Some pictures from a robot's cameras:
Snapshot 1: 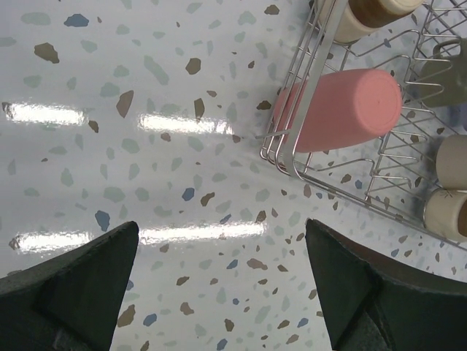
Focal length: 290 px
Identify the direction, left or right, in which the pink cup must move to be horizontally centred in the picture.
Left.
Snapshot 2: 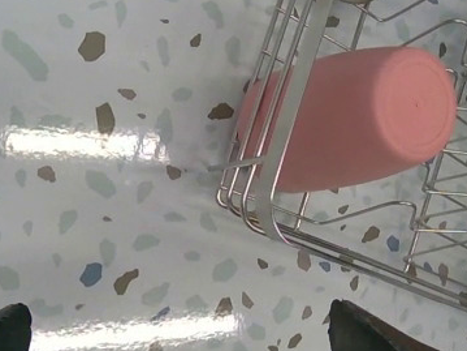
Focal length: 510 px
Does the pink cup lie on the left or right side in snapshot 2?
Right.
